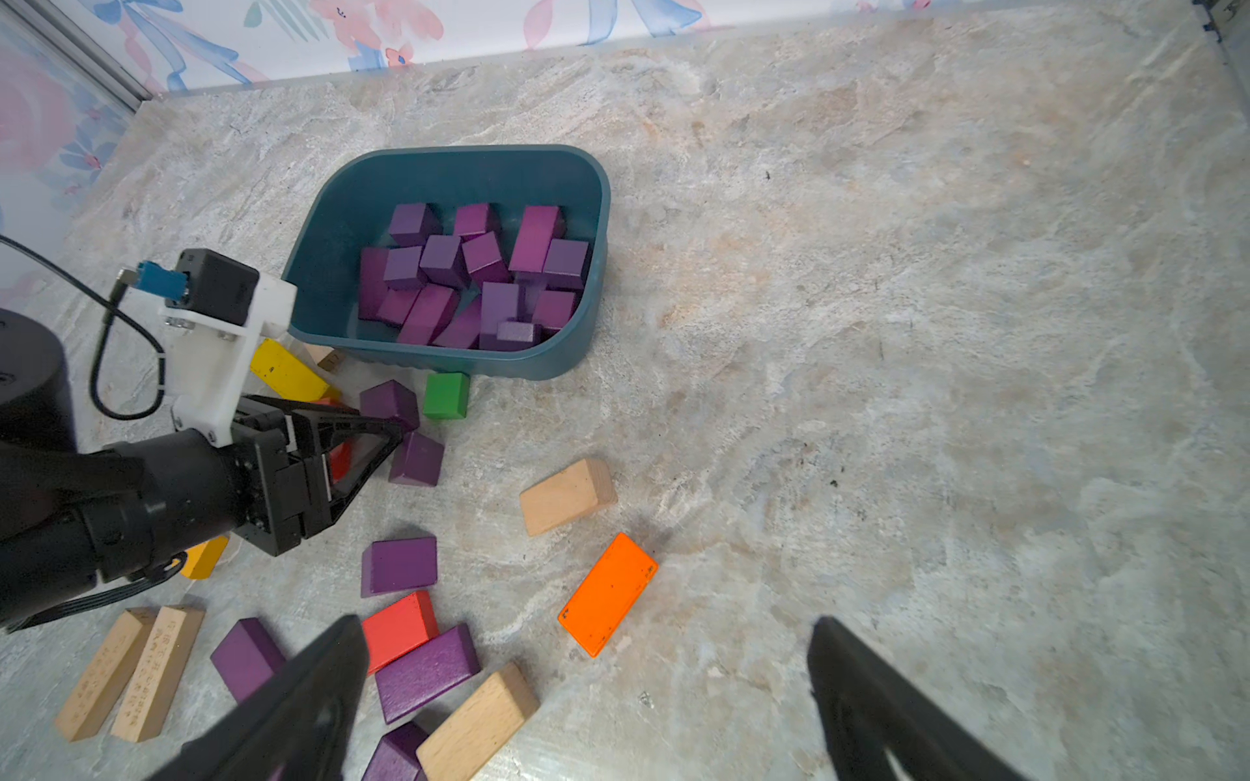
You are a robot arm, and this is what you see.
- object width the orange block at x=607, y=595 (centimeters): 3.1
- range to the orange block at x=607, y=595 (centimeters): 26.6
